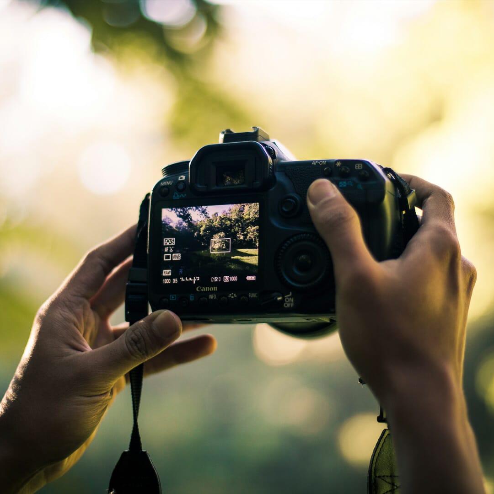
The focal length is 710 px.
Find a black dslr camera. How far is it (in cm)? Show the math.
Position in the image: (257, 233)
Edges: (136, 257), (413, 204)
Size in pixels = √((413 - 136)² + (257 - 204)²) = 282 px
Physical size ≈ 14.5 cm
Depth = focal length · physical size / size in pixels = 710 · 14.5 / 282 = 36.5 cm
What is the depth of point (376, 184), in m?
0.347
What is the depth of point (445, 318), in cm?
29.9
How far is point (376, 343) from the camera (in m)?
0.290
